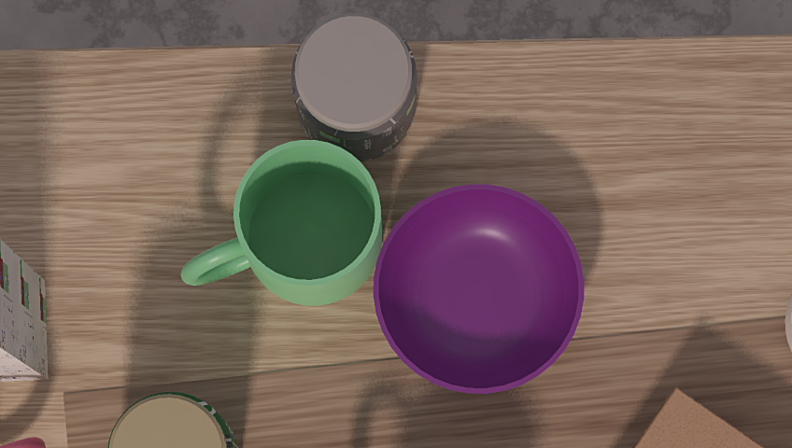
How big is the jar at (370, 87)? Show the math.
Real span ≈ 6.7 cm
Opposite edges: (292, 87), (416, 87)
Span in the image = 416 − 292 = 124 px
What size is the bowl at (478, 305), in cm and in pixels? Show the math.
Real span ≈ 11.6 cm
Opposite edges: (478, 184), (478, 393)
Span in the image = 393 − 184 = 209 px
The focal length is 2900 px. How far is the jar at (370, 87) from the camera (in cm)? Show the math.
Distance from the camera = focal length × real span / span in the image = 2900 × 6.7 / 124 = 156.7 cm
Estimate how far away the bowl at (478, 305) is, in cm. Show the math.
Distance from the camera = focal length × real span / span in the image = 2900 × 11.6 / 209 = 161.0 cm
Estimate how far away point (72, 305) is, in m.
1.631
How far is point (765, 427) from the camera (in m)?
1.619
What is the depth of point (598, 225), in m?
1.636
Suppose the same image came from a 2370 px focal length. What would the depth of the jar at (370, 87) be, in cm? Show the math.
Distance from the camera = focal length × real span / span in the image = 2370 × 6.7 / 124 = 128.1 cm
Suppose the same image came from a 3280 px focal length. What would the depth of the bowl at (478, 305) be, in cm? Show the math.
Distance from the camera = focal length × real span / span in the image = 3280 × 11.6 / 209 = 182.0 cm
